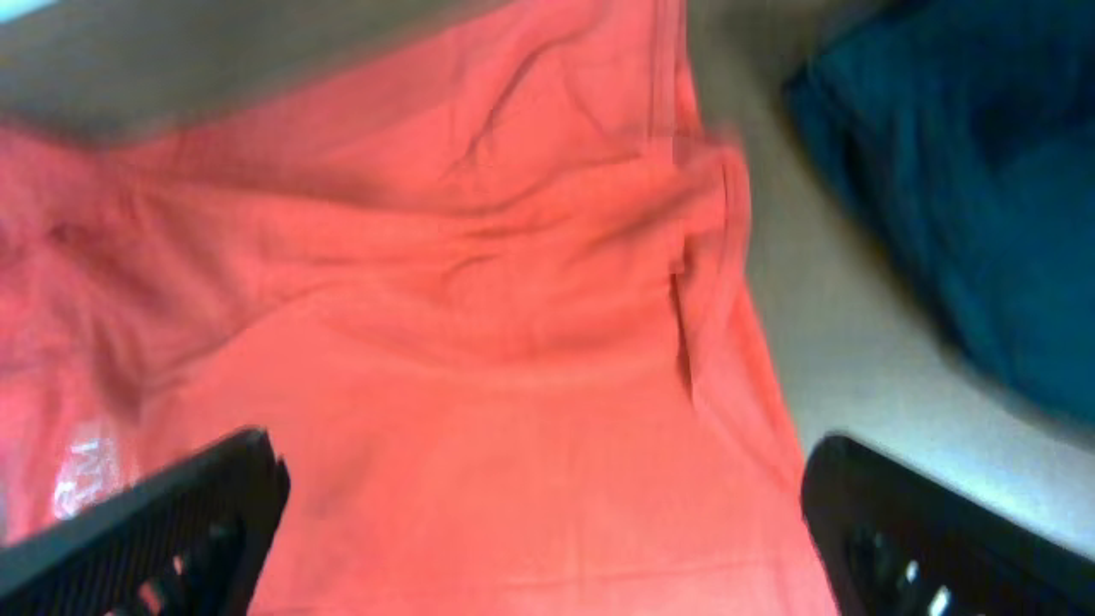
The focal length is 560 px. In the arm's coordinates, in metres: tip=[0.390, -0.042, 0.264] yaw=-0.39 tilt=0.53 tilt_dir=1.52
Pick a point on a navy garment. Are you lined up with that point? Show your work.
Navy garment: pixel (941, 103)
Going straight down, the gripper lands at: (624, 390)
Error right in the image ≈ 0.147 m
Error up in the image ≈ 0.138 m
Image right, in the arm's axes = (cos(yaw), sin(yaw)) = (cos(-0.39), sin(-0.39)) = (0.925, -0.380)
Image up, in the arm's axes = (-sin(yaw), cos(yaw)) = (0.380, 0.925)
Move = error right × image right + error up × image up = 0.147 × (0.925, -0.380) + 0.138 × (0.380, 0.925) = (0.188, 0.072) m
Target = tip + move = (0.390, -0.042) + (0.188, 0.072) = (0.578, 0.030) m
Length of the move = √(0.188² + 0.072²) = 0.201 m
Lined up (within 0.02 m)? 0.201 ≥ 0.02, so no
